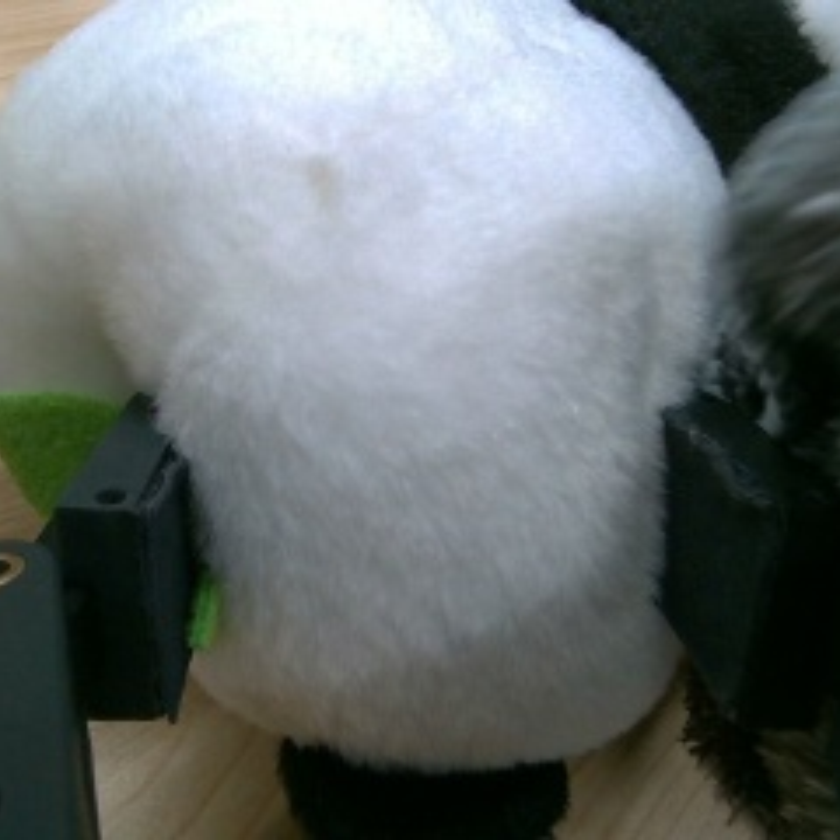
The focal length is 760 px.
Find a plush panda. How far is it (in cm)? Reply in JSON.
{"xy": [341, 218], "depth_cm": 7.7}
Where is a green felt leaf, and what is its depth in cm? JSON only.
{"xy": [40, 428], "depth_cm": 10.0}
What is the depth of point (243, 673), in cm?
8.8
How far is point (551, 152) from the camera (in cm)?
7.8
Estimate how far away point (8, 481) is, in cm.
16.3
